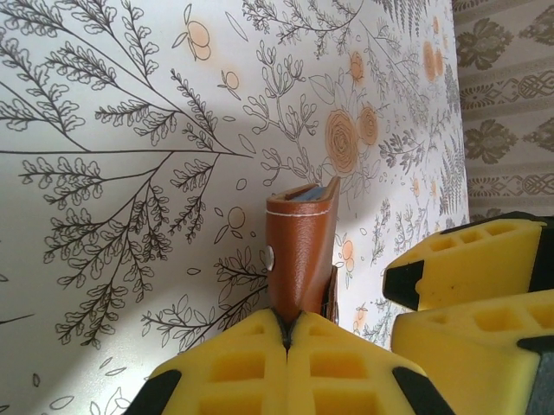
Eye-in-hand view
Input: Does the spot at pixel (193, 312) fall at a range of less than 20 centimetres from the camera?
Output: yes
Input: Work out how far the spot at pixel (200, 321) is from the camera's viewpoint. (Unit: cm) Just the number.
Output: 12.1
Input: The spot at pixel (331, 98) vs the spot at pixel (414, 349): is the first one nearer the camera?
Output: no
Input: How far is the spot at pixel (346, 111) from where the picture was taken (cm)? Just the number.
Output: 20.8
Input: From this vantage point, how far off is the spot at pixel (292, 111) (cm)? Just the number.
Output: 16.5
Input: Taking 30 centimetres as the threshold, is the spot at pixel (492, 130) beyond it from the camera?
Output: yes
